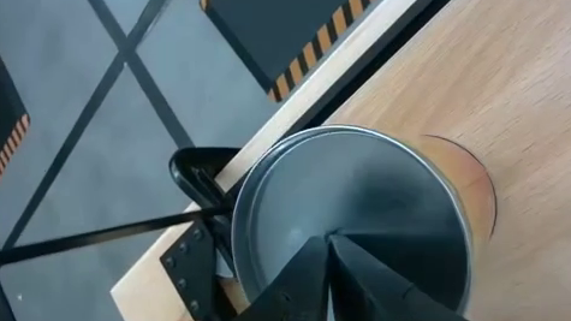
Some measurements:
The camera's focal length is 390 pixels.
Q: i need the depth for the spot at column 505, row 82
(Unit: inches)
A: 6.5 inches
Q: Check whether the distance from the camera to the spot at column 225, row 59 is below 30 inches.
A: no
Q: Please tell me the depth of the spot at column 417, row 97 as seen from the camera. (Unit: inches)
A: 7.3 inches
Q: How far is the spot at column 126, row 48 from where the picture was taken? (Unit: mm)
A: 1533 millimetres
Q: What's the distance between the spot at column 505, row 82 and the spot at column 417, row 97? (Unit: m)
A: 0.037 metres
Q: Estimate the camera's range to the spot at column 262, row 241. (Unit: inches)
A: 4.9 inches
